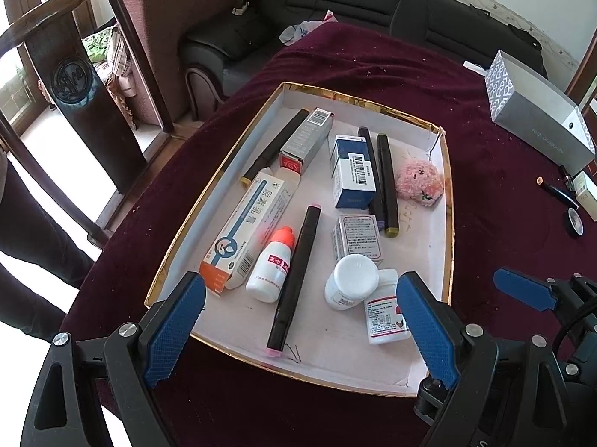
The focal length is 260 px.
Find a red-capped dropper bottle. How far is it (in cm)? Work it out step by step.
Pixel: (274, 264)
Edge pixels: (258, 257), (289, 269)
Size in the image = sqrt((289 - 258)^2 + (269 - 257)^2) = 33 px
True size ≈ 2.6 cm
Distance from the camera = focal length * true size / size in the image = 260 * 2.6 / 33 = 20.5 cm
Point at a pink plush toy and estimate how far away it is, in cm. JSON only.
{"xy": [420, 183], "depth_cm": 25.4}
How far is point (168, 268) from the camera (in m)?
0.180
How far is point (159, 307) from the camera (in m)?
0.080
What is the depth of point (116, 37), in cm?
75.5
